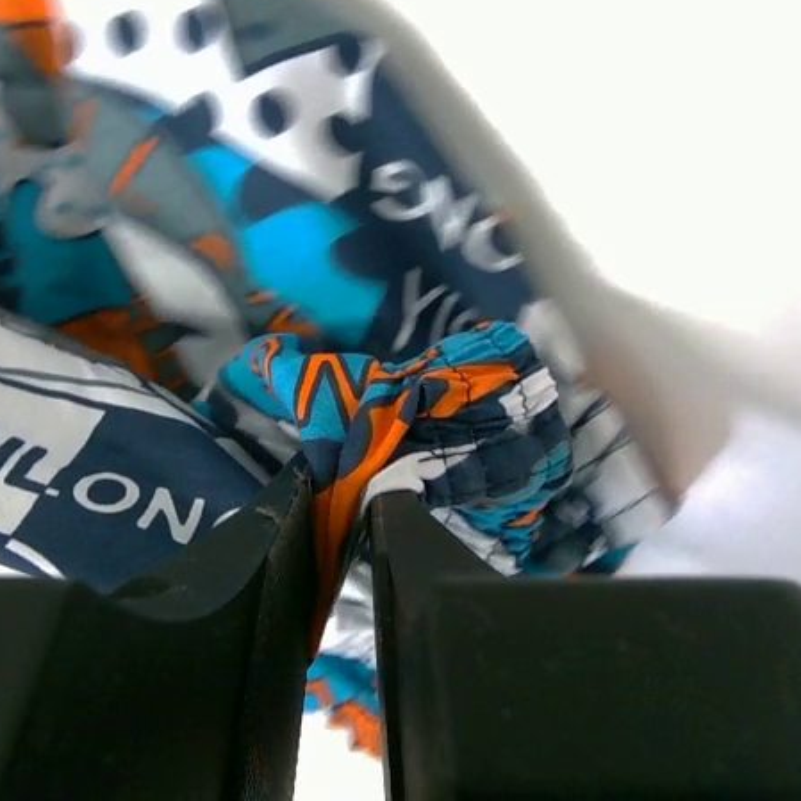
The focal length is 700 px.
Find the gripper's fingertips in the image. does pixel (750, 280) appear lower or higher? Pixel (750, 280) is higher in the image.
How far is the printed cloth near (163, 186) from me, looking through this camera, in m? I'd say 0.209 meters.
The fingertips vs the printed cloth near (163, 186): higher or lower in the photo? The fingertips are lower in the photo.
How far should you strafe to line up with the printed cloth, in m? I'd say 0.057 meters left.
